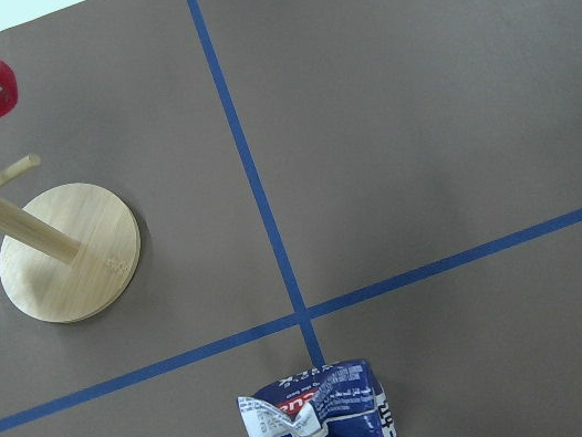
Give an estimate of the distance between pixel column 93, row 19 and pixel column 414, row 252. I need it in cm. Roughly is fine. 41
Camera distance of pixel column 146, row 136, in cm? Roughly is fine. 50
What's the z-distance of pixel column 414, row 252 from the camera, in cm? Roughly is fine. 44
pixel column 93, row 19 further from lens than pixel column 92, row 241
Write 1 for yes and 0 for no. 1
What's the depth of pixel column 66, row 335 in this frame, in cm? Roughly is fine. 44
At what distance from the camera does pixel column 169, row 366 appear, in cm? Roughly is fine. 43
